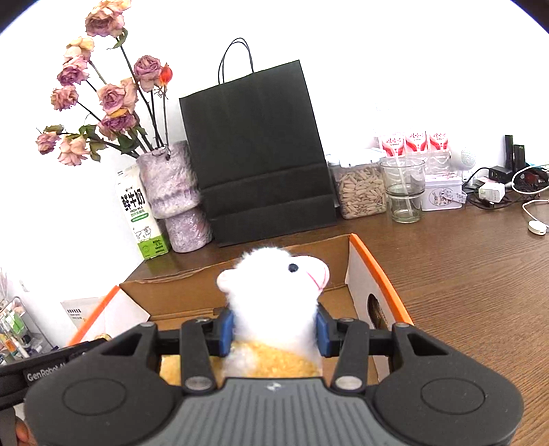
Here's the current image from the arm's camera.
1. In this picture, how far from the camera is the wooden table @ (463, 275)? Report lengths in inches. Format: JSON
{"result_in": 10.2}
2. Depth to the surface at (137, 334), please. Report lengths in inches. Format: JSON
{"result_in": 3.1}
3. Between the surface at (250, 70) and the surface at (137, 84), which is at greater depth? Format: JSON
{"result": "surface at (250, 70)"}
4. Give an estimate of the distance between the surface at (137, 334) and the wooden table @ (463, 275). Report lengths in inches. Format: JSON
{"result_in": 13.4}
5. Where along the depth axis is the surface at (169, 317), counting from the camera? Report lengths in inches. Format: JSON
{"result_in": 13.3}
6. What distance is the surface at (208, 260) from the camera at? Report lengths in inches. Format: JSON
{"result_in": 19.7}
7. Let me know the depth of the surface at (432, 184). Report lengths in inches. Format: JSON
{"result_in": 16.5}
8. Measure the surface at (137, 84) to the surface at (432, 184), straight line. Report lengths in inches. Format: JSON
{"result_in": 23.2}
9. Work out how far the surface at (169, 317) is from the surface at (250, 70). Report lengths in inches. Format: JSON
{"result_in": 20.1}
